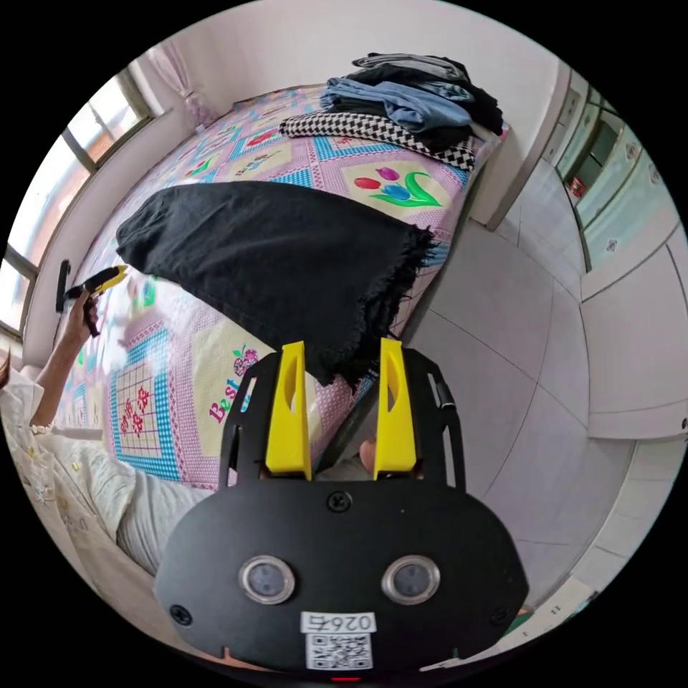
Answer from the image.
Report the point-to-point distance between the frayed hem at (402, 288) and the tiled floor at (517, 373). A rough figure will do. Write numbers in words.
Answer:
One hundred one centimetres
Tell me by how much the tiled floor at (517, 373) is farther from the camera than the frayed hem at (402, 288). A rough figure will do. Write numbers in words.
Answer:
Fifty-nine centimetres
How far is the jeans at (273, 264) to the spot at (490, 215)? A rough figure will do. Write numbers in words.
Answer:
One hundred thirty-nine centimetres
